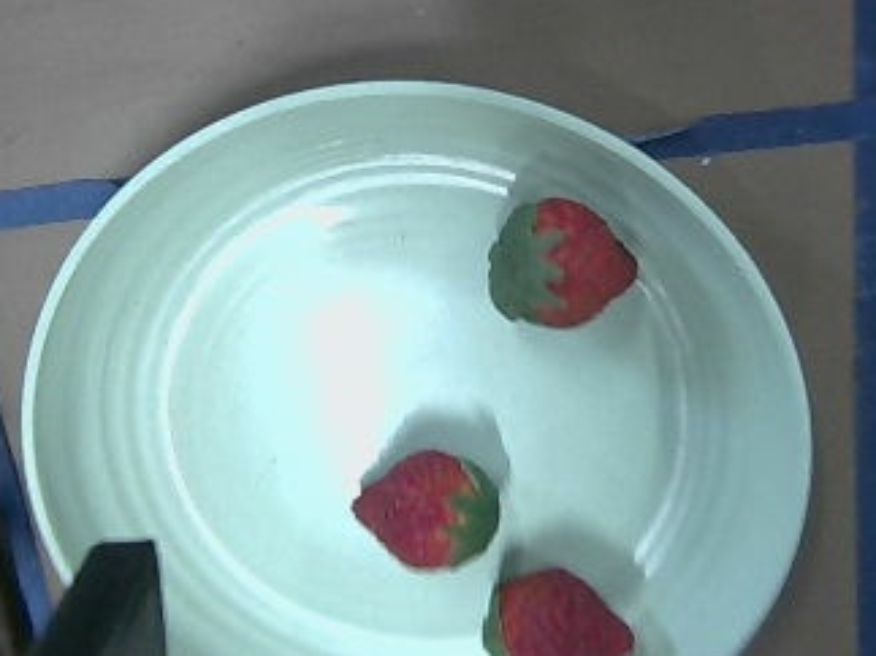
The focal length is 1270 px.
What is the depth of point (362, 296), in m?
0.32
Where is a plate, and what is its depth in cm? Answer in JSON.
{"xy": [269, 323], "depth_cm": 32.8}
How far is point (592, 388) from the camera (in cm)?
32.8
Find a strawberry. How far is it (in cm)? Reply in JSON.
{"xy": [557, 258], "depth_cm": 28.6}
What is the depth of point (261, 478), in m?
0.34
